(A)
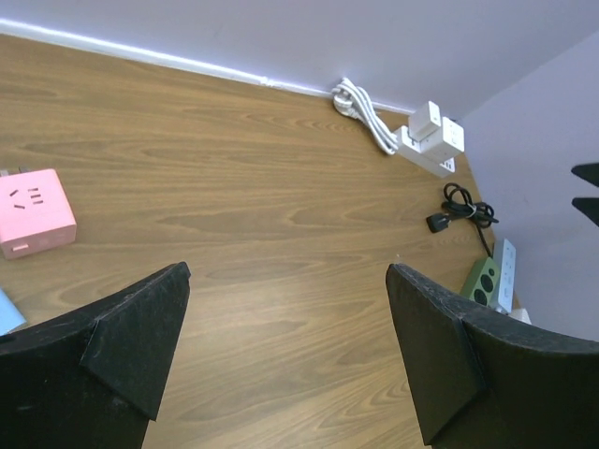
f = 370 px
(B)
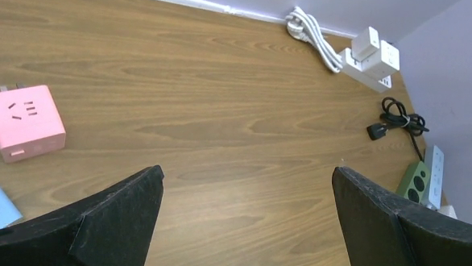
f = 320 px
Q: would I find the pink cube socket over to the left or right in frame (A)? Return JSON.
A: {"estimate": "left"}
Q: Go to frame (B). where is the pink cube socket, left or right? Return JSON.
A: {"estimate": "left"}
